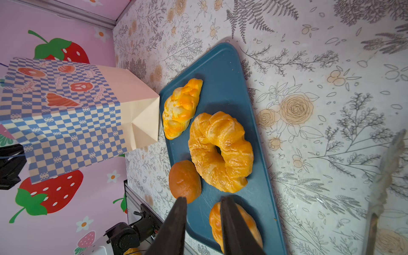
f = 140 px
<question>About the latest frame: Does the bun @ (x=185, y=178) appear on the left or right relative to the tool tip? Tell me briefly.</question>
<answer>left</answer>
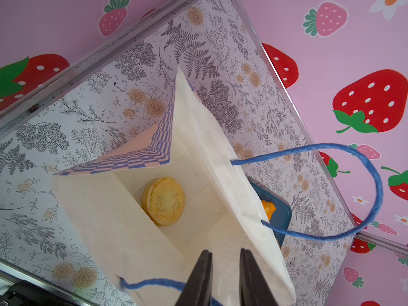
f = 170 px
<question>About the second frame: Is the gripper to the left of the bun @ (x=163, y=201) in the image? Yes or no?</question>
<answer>No</answer>
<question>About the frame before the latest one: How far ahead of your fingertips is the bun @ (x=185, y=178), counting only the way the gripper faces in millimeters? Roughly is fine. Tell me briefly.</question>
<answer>Approximately 173 mm.</answer>
